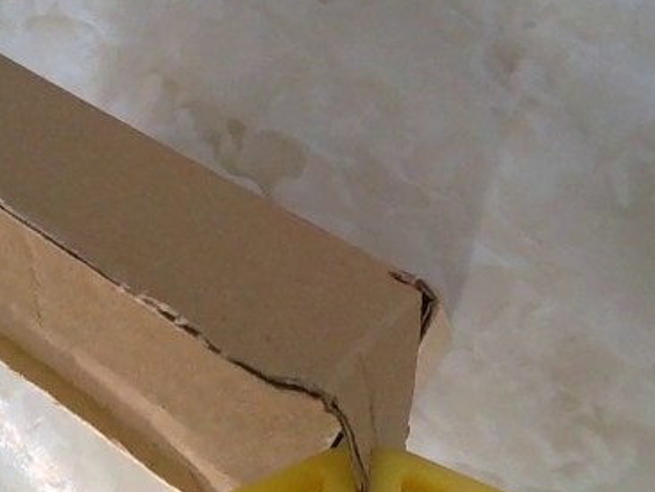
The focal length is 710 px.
By my estimate, the spot at 226,140 is 296 mm from the camera.
Seen from the camera, the spot at 494,412 lies at a depth of 258 mm.
The spot at 58,460 sits 279 mm from the camera.
The camera is separated from the spot at 178,81 by 306 mm.
The camera is separated from the spot at 244,33 by 306 mm.
Measured from the camera, the spot at 410,38 is 293 mm away.
The distance from the camera to the spot at 593,140 comes out to 272 mm.
The estimated distance from the spot at 410,38 to the spot at 494,412 is 155 mm.
